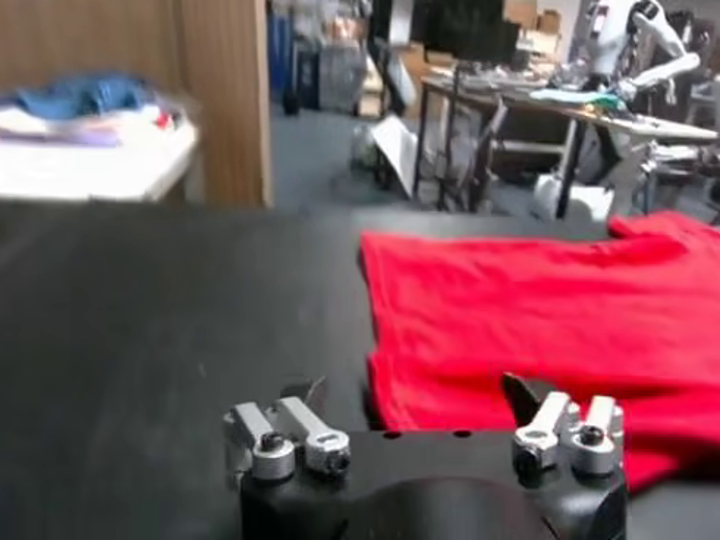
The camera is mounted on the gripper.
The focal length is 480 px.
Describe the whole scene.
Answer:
A black gripper with silver metal links is at the bottom, in front of a dark tabletop with red cloth lying on the right. On the left, a white surface holds a blue cloth and other items beside a wood-toned panel. In the blurry background there is a cluttered desk, a white robot arm and cardboard boxes.
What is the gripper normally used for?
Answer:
It is used for grasping and moving objects.
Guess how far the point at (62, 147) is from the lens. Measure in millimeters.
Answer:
724mm
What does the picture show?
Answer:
A robot gripper is over a dark table with a red piece of fabric on it, in a cluttered workshop or lab.
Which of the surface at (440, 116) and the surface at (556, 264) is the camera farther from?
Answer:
the surface at (440, 116)
